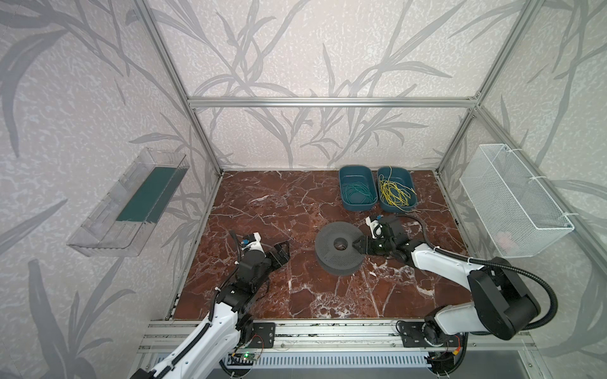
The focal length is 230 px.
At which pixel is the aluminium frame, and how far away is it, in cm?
(211, 152), 115.7 cm
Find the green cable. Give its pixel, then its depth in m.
(355, 195), 1.139 m
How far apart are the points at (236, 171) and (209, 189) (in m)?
0.162
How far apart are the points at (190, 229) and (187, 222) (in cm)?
3.7
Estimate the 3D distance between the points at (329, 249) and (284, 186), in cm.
43.8
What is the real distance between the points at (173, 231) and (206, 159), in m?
0.406
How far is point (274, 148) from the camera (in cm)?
117.8
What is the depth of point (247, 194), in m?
1.145
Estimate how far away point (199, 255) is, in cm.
93.7
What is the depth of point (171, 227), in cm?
90.0
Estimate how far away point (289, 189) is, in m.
1.158
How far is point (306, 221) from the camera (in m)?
1.037
